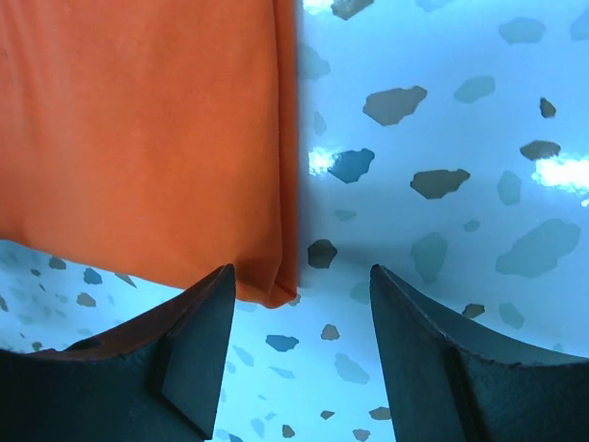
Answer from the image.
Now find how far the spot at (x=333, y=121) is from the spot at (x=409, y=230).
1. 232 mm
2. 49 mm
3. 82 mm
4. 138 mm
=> 2.
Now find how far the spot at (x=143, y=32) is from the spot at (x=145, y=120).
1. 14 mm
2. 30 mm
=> 2.
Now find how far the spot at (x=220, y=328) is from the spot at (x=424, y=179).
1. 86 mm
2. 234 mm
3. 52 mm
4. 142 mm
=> 1.
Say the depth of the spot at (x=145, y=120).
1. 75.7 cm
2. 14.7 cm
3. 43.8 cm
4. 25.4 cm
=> 2.
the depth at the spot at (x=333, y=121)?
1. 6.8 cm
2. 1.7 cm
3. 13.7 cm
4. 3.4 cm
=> 3.
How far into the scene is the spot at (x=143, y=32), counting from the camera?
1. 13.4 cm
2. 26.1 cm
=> 1.
